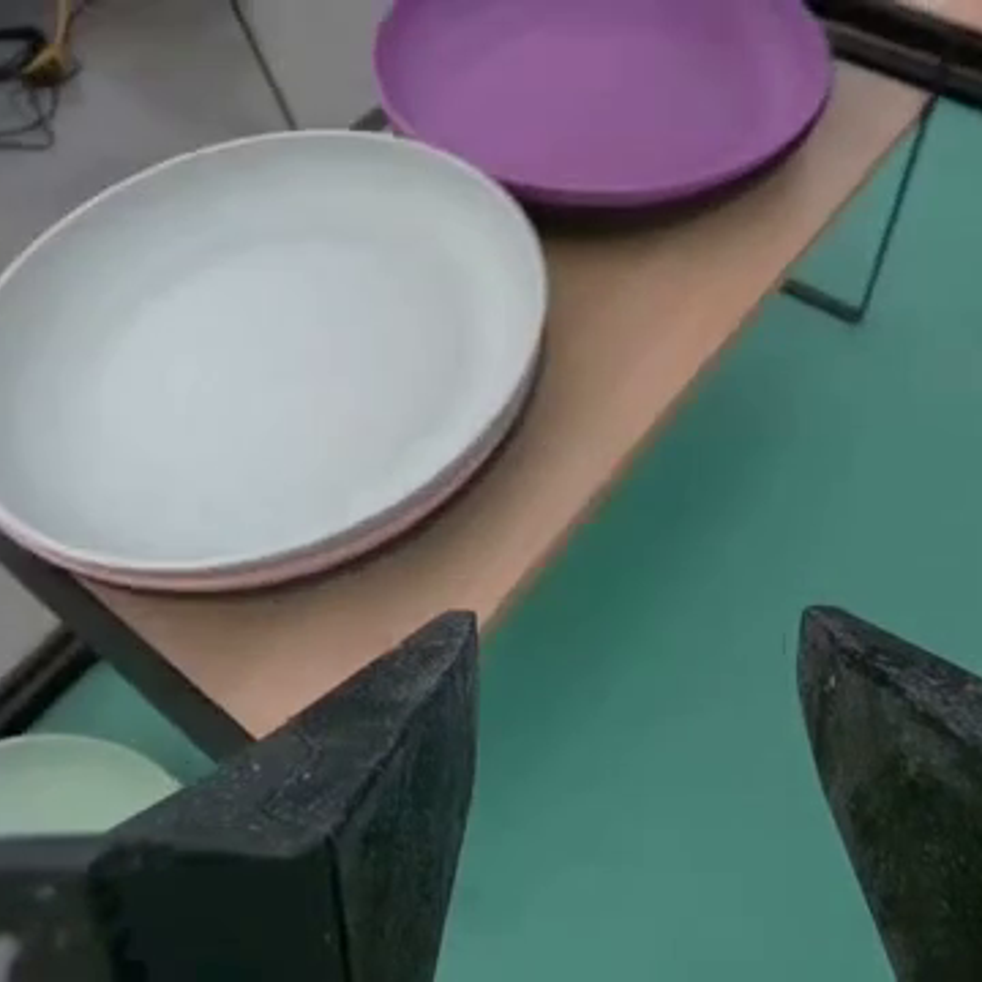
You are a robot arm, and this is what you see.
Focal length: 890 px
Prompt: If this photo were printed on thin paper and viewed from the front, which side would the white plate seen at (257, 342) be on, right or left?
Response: left

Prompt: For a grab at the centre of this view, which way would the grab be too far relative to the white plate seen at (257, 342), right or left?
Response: right

